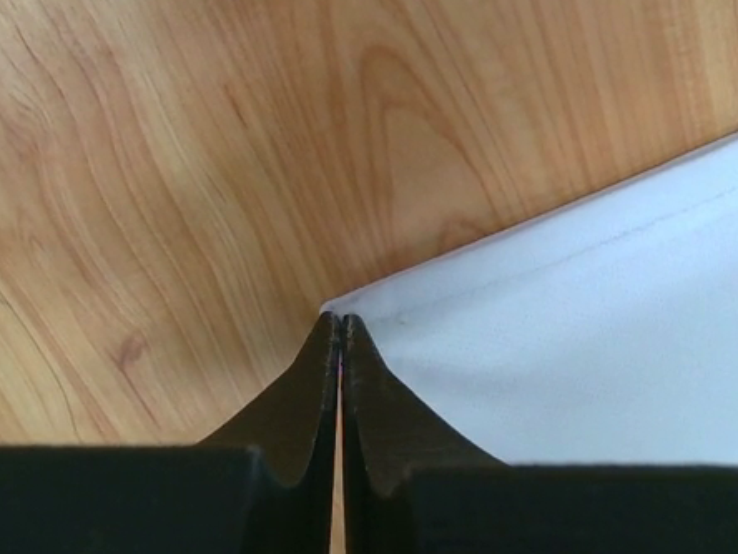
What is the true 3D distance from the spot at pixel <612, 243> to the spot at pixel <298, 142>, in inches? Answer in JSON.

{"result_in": 3.2}

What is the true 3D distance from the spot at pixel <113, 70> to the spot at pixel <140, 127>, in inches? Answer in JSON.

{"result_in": 0.5}

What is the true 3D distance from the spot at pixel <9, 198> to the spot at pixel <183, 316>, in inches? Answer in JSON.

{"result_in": 1.7}

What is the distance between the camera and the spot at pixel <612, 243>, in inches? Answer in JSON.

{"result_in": 6.3}

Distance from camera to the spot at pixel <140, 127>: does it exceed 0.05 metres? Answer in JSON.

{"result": true}

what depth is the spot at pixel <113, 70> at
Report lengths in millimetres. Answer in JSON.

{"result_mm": 121}

